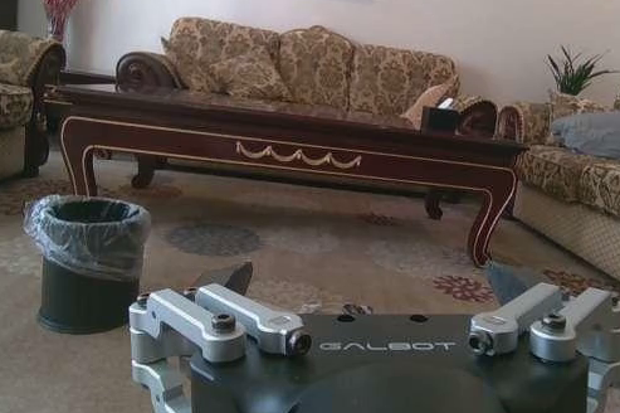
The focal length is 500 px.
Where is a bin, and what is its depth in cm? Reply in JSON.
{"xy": [86, 261], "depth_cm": 109.7}
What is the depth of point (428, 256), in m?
1.997
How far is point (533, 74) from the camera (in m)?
3.972
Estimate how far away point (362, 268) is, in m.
1.772
